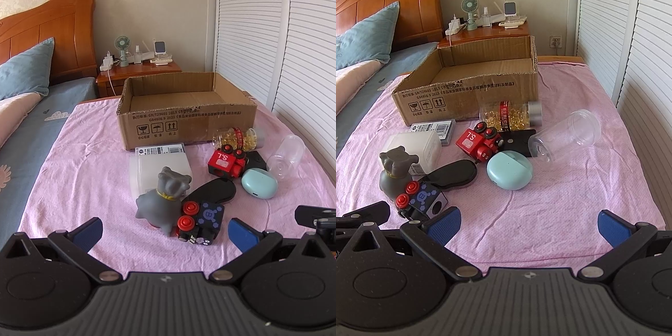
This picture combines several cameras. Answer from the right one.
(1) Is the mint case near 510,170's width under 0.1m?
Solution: yes
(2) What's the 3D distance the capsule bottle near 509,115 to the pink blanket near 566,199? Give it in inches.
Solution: 6in
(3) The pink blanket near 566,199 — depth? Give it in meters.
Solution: 0.25m
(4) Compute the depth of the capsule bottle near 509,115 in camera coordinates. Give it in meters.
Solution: 0.31m
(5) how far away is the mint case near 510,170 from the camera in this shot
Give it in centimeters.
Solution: 26cm
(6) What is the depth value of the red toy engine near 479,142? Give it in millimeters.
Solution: 275mm
